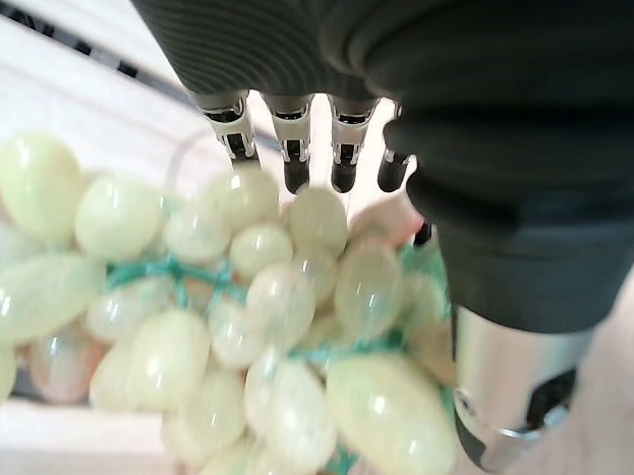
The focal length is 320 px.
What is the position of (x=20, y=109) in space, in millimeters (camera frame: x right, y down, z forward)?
(-105, -45, 116)

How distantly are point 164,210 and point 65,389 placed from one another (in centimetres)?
6.2

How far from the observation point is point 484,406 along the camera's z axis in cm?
7.1

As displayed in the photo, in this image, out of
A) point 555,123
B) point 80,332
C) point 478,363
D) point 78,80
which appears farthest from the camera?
point 78,80

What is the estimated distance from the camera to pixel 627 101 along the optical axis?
0.04 meters

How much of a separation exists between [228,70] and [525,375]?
9.2cm

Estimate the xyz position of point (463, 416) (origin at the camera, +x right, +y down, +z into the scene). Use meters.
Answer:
(0.036, 0.044, 0.076)

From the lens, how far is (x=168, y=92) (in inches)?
5.77

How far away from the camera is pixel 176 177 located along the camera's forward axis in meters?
0.14

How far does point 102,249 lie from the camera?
99mm

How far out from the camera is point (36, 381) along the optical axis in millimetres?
94

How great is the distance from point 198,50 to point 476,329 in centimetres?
8.3

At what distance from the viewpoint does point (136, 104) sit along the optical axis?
138 millimetres

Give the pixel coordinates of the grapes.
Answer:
[254, 298]

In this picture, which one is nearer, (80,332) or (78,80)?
(80,332)

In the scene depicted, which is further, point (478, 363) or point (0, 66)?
point (0, 66)

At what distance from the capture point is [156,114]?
141 millimetres

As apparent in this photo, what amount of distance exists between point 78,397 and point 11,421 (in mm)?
30
